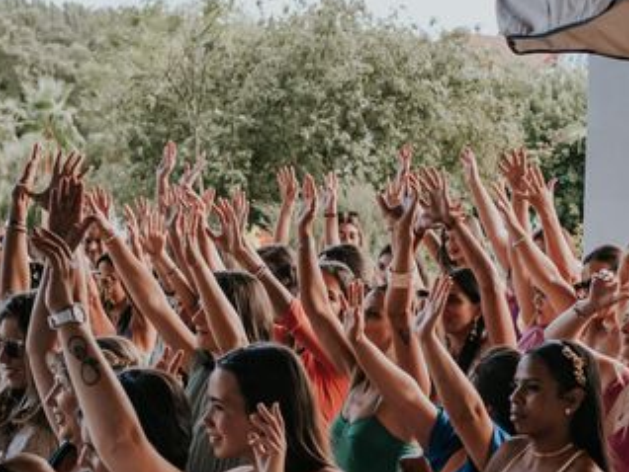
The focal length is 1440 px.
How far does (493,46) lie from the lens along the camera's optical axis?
2415cm

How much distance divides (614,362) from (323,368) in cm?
99

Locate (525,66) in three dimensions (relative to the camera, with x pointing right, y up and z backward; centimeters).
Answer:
(331, 268, -2318)

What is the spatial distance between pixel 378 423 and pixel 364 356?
0.47 metres

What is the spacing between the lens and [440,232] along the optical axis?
6.22 meters

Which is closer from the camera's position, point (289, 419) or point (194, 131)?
point (289, 419)

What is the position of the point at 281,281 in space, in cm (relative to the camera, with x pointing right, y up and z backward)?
(-13, -18, -572)

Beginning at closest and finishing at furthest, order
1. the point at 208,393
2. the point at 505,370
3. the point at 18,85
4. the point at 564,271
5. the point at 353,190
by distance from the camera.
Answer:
the point at 208,393
the point at 505,370
the point at 564,271
the point at 353,190
the point at 18,85

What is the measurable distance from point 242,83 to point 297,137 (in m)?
1.27

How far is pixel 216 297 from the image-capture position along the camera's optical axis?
4.62 m

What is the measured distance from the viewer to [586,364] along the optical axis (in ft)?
11.3

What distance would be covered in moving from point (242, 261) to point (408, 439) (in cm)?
123

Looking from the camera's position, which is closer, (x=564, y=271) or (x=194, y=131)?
(x=564, y=271)

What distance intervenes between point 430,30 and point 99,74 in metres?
7.95

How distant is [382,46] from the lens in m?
22.2

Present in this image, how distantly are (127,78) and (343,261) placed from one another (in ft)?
62.5

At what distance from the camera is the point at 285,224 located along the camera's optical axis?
23.5ft

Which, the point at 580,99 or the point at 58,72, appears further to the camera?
the point at 58,72

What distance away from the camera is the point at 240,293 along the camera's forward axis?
4.94m

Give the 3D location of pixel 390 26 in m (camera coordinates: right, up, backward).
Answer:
(1.16, 3.22, -22.39)

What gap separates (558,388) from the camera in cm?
341

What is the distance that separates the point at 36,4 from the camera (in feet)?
103

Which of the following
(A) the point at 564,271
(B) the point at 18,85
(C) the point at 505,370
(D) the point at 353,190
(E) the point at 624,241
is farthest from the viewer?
(B) the point at 18,85
